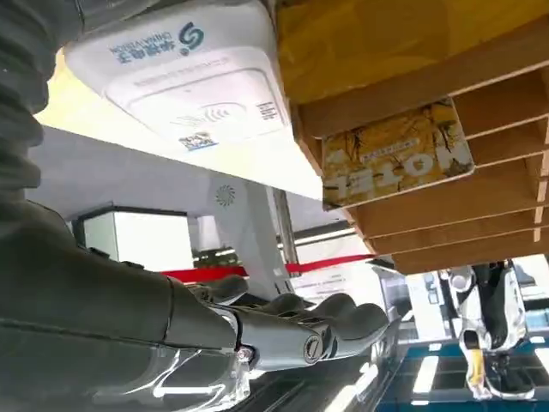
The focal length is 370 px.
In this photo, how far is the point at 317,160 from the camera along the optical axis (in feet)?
0.566

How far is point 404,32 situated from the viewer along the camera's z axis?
0.146 m

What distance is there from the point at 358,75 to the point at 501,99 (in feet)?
0.199

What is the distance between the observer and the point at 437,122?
13.5 cm

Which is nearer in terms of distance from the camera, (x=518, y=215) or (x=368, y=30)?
(x=368, y=30)

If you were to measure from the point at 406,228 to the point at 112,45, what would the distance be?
182 millimetres

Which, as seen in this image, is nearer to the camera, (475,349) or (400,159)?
(400,159)

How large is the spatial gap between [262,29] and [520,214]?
7.26 inches

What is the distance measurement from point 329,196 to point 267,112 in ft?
0.317

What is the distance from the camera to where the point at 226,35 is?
0.153m

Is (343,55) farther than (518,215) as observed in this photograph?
No

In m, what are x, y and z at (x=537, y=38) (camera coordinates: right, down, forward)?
(0.092, -0.059, 0.125)

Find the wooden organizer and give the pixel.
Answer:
[476, 172]

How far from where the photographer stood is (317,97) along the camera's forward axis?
16.1 centimetres

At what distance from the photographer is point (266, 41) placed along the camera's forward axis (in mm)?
161

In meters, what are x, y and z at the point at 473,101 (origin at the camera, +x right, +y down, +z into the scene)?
(0.086, -0.045, 0.156)

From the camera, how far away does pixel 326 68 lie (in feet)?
0.525

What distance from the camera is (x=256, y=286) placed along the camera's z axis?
1510 millimetres
